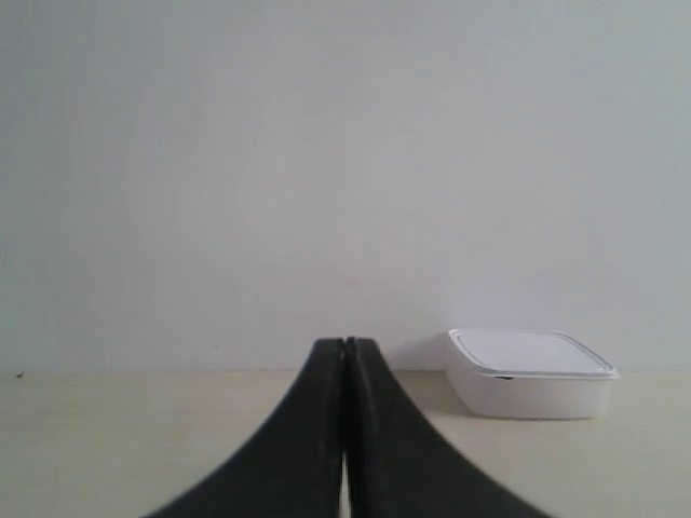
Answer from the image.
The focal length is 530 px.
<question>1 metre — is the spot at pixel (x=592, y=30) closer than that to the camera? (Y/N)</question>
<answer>Y</answer>
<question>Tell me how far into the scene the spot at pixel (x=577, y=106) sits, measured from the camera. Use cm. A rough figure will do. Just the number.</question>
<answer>68</answer>
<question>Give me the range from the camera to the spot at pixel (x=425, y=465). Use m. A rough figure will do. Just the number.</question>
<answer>0.07</answer>
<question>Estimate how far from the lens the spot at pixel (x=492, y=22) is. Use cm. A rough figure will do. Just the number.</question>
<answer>64</answer>
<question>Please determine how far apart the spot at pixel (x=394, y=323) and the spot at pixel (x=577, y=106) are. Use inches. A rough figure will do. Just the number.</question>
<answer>14</answer>
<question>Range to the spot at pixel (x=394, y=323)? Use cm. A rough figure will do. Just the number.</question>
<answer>72</answer>
